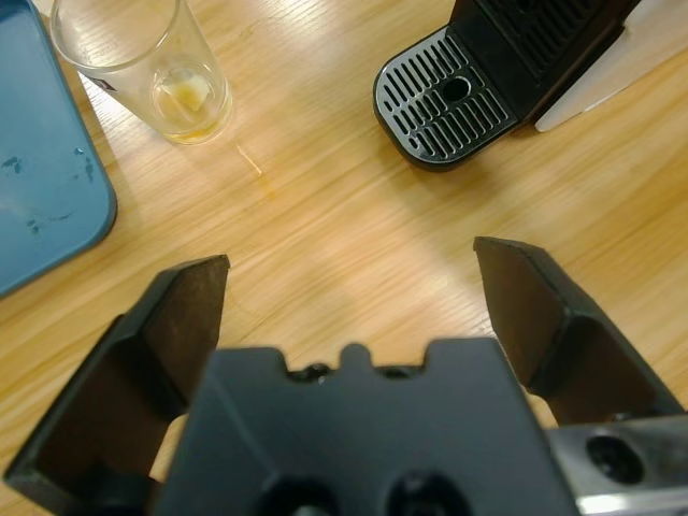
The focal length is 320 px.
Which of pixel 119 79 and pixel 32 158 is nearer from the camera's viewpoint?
pixel 119 79

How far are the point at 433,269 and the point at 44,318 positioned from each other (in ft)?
0.926

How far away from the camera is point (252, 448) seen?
0.044 meters

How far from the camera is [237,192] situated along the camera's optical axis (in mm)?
232

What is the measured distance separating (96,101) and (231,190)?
12.7cm

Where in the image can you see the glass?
(145, 65)

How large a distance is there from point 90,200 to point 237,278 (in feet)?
0.398

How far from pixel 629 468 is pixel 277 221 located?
218mm

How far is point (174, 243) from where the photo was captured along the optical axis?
23.0 cm

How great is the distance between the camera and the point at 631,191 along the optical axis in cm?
23.0

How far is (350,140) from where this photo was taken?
0.769ft

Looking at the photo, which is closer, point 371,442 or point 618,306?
point 371,442

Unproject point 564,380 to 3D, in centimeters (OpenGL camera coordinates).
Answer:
(5.4, -2.6, -8.0)

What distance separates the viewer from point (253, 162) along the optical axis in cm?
23.3

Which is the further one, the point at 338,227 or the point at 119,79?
the point at 338,227

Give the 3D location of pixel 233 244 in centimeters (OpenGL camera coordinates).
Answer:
(-8.4, 2.5, -22.9)

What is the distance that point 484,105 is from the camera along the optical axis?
0.210 metres

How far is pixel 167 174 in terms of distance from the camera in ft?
0.764
